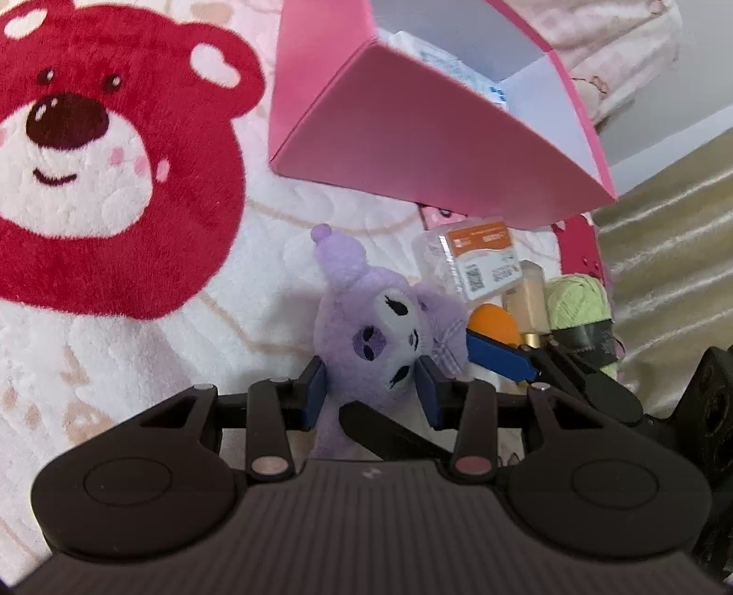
Which object has the greater depth, the spot at pixel (565, 38) or the spot at pixel (281, 179)?

the spot at pixel (565, 38)

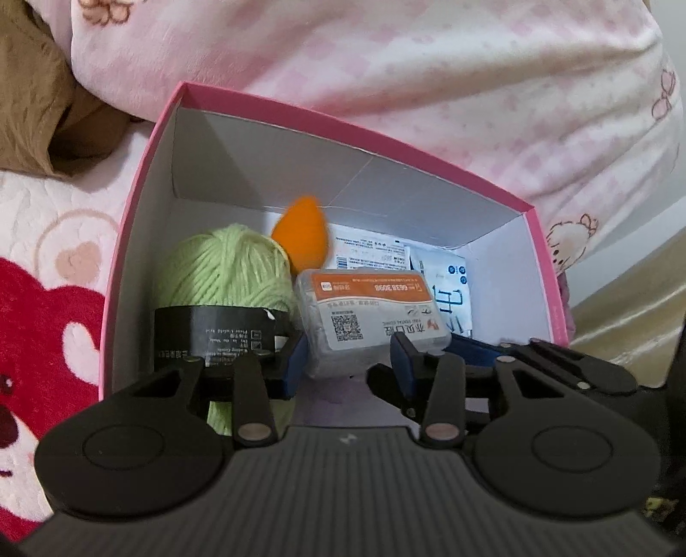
Which object has the greater depth, the spot at pixel (189, 49) or the spot at pixel (533, 373)?

the spot at pixel (189, 49)

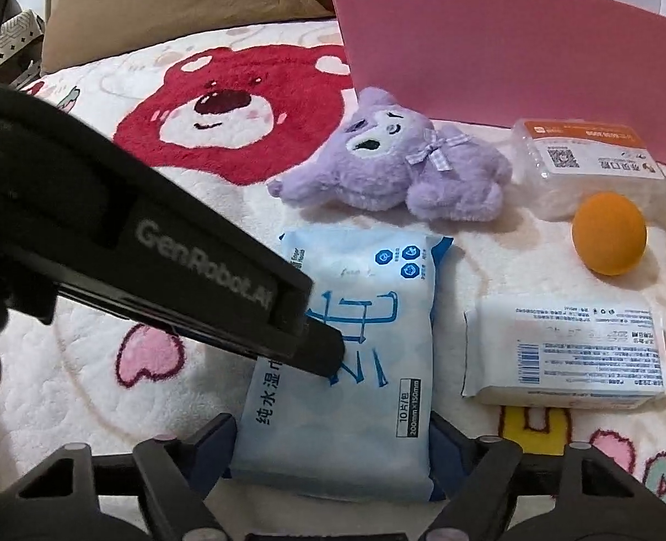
Which object has the greater depth, the spot at pixel (427, 98) or the spot at pixel (198, 25)?

the spot at pixel (198, 25)

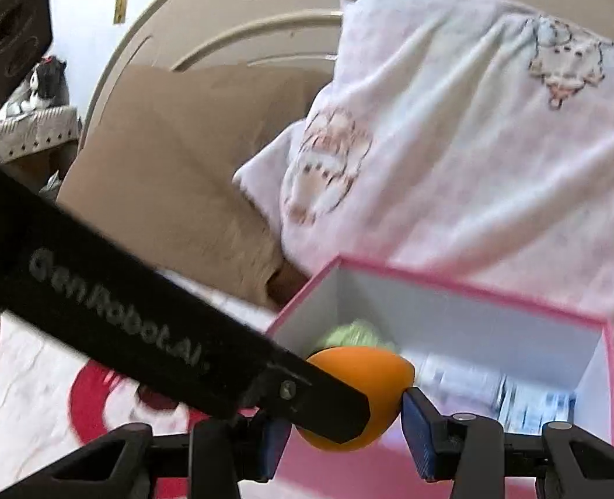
Which object has the greater depth, the spot at pixel (474, 310) or the spot at pixel (71, 80)?

the spot at pixel (71, 80)

